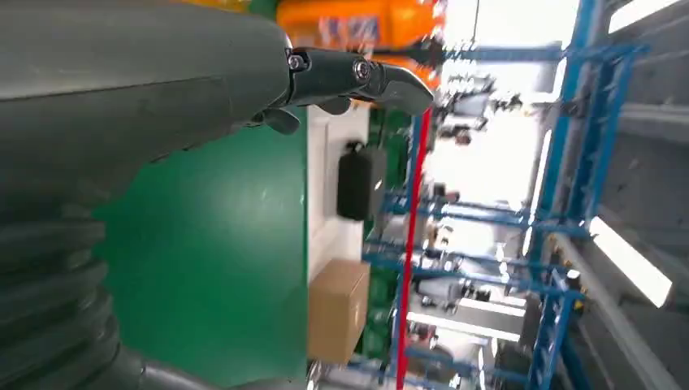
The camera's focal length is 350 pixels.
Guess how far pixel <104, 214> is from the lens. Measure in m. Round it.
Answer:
0.34 m
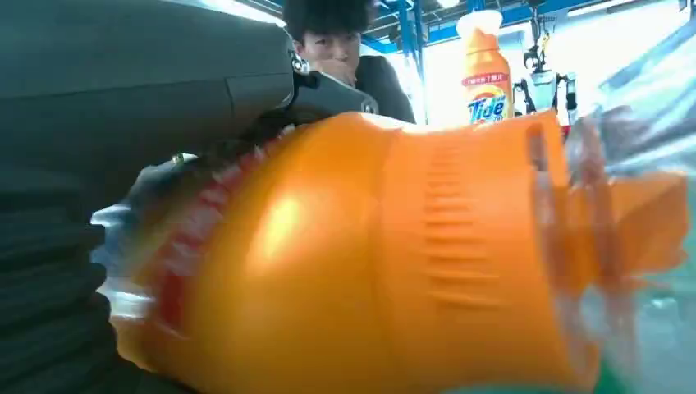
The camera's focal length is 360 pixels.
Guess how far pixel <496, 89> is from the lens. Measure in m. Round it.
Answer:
0.49 m
